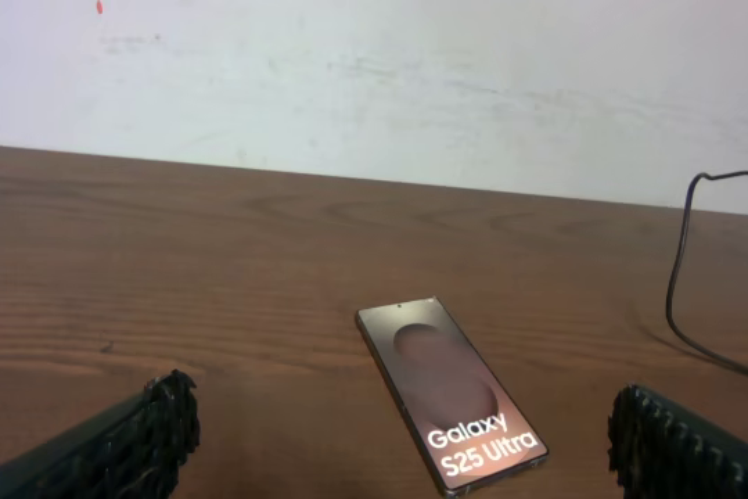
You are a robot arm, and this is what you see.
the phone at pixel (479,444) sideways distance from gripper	47 mm right
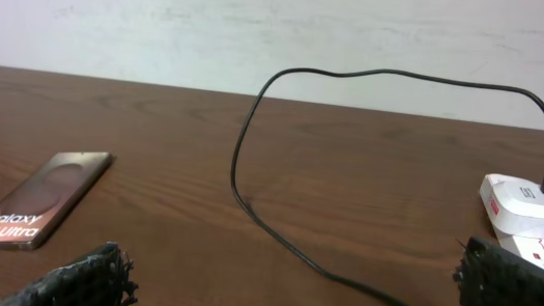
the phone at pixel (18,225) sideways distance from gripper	263 mm left
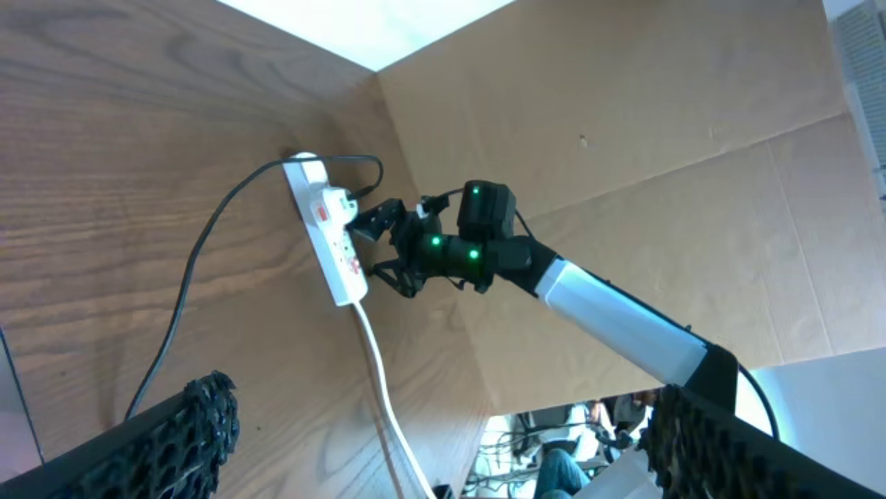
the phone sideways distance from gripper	249 mm left
